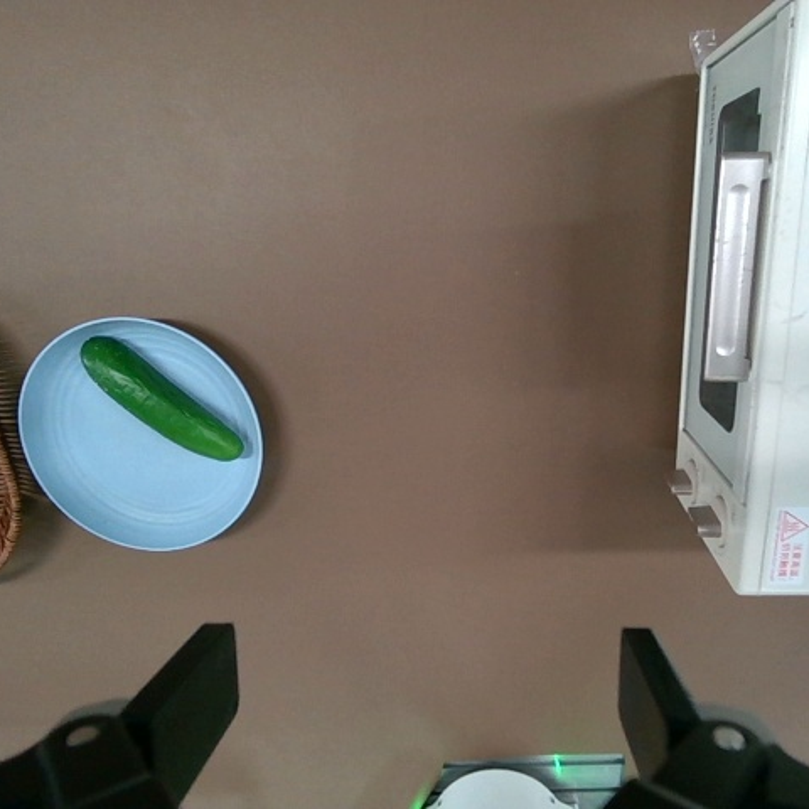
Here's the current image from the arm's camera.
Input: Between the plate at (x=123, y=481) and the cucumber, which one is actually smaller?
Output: the cucumber
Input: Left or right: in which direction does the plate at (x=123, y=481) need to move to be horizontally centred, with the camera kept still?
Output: right
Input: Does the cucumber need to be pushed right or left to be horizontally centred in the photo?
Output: right
